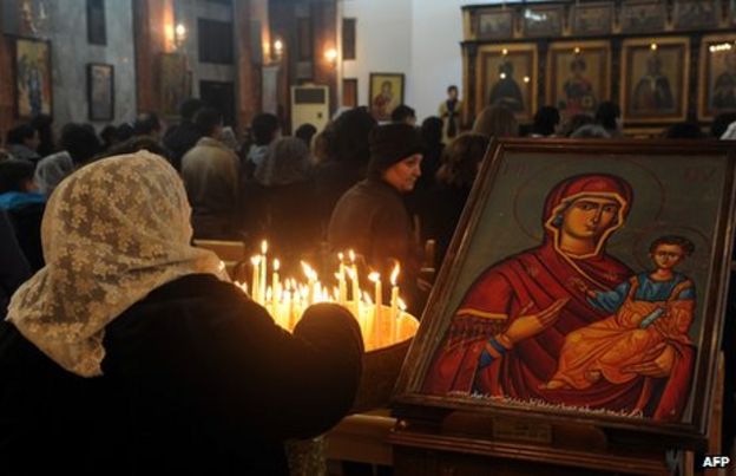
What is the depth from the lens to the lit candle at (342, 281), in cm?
275.6
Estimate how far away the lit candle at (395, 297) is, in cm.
252.5
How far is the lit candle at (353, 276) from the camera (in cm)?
265.4
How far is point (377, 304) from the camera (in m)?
2.56
